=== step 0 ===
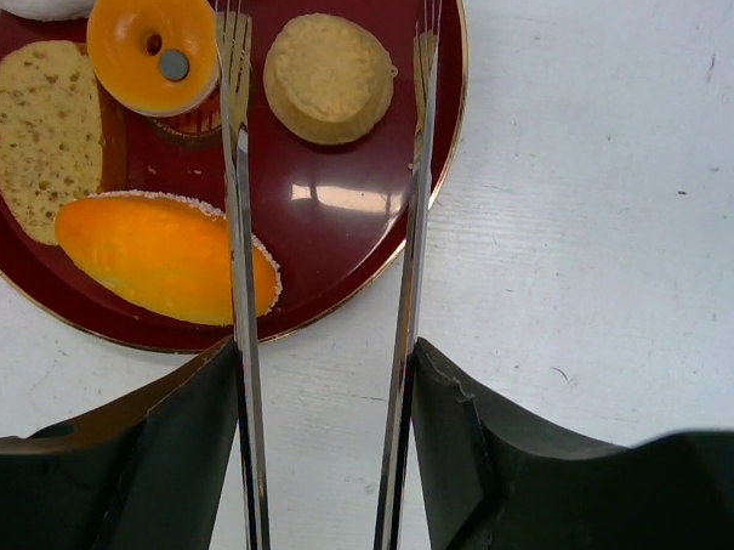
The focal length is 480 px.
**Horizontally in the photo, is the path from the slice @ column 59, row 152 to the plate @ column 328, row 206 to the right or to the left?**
right

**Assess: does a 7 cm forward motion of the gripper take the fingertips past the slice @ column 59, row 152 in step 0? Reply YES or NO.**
NO

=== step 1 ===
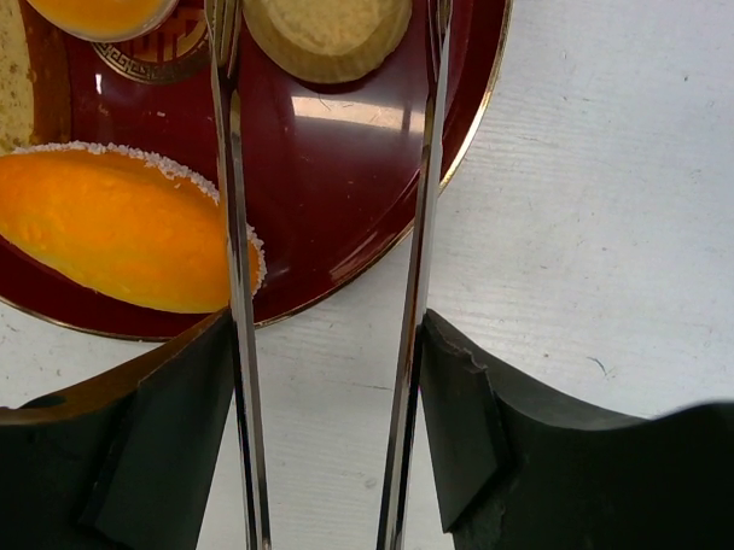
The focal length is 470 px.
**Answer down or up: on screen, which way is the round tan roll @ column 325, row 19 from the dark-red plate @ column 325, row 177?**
up

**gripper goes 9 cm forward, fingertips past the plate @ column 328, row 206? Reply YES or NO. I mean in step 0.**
NO

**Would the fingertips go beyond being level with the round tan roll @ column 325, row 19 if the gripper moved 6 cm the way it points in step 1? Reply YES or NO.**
NO

